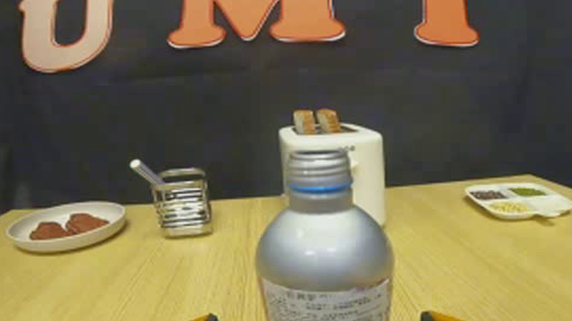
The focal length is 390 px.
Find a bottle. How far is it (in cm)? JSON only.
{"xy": [324, 266], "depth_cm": 16.3}
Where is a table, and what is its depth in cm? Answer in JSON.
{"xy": [37, 302], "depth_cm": 31.7}
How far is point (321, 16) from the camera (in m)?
0.72
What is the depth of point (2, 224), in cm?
56.0
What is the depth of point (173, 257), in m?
0.45
